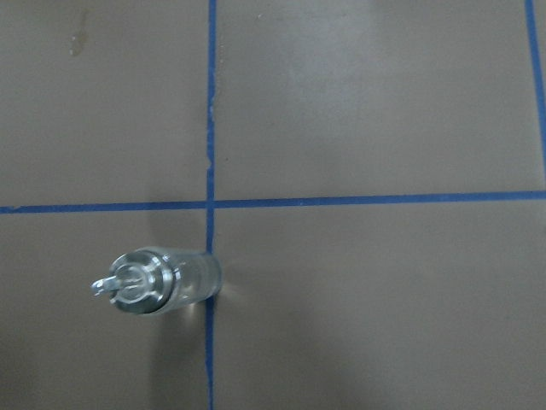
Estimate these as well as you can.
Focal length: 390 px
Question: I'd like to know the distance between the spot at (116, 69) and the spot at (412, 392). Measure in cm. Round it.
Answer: 54

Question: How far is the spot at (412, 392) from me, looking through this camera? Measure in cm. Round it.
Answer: 44

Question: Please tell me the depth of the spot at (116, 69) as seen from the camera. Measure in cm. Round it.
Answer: 53

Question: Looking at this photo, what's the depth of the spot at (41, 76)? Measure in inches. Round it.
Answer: 21

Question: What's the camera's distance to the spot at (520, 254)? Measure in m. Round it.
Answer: 0.45

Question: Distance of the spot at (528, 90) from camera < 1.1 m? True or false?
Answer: true

